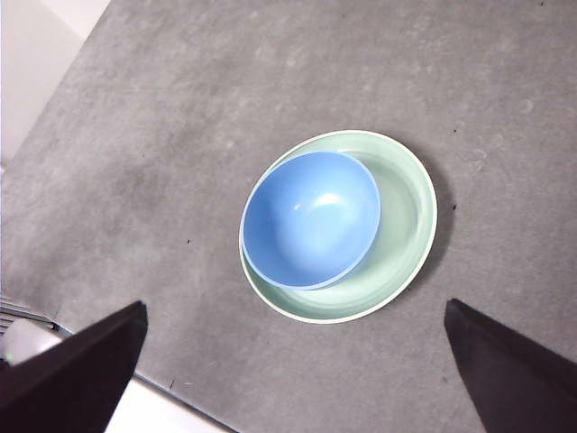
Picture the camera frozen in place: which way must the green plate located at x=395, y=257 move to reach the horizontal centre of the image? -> Left.
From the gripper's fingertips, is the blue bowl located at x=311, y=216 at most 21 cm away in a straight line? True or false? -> False.
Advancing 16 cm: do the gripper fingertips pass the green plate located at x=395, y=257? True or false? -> False.
